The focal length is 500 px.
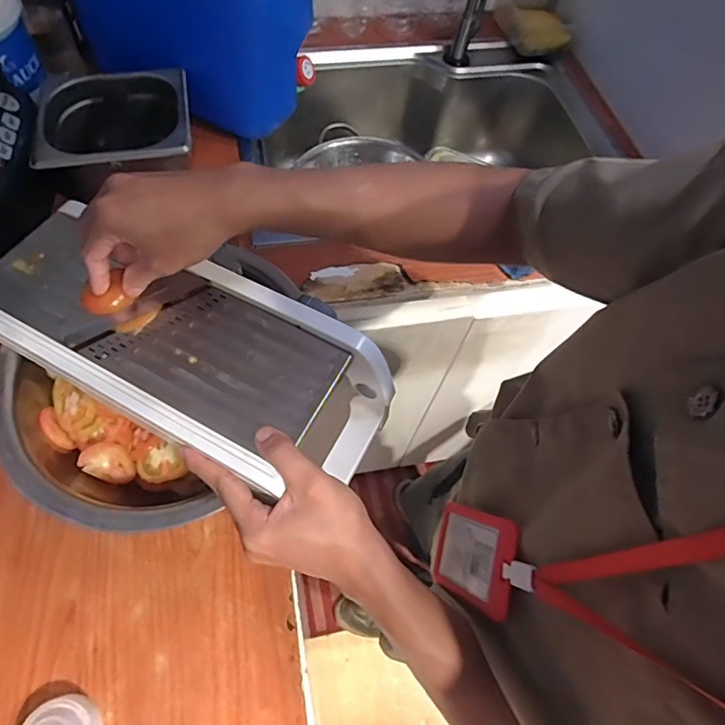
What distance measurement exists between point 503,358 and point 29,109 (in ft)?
2.442

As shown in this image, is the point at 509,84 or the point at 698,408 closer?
the point at 698,408

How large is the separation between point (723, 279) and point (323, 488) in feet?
0.818

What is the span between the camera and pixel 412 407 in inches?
38.81

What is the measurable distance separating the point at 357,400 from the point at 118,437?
216 mm

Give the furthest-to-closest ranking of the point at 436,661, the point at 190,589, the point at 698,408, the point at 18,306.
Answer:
1. the point at 190,589
2. the point at 18,306
3. the point at 436,661
4. the point at 698,408

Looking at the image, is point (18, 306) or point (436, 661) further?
point (18, 306)

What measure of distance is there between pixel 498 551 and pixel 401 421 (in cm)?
67.8

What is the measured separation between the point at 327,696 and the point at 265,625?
0.917 metres

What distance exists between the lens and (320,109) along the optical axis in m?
0.900

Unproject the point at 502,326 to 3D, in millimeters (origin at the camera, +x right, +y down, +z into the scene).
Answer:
(199, -53, 726)

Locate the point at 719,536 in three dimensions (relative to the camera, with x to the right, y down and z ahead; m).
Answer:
(0.150, 0.073, 0.223)

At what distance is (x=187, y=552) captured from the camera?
452 millimetres

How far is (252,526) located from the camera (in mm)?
335

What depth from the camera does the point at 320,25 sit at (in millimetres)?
834

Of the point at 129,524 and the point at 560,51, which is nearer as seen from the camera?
the point at 129,524

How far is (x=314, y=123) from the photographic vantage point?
2.998 feet

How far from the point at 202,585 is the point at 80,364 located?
21.8 cm

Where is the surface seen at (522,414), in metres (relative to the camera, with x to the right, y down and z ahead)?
(0.133, 0.042, 0.429)

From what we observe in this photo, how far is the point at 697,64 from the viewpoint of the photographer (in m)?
0.807

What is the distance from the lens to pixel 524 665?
33.7cm

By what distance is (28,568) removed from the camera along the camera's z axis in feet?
1.431

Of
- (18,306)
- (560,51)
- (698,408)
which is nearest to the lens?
(698,408)
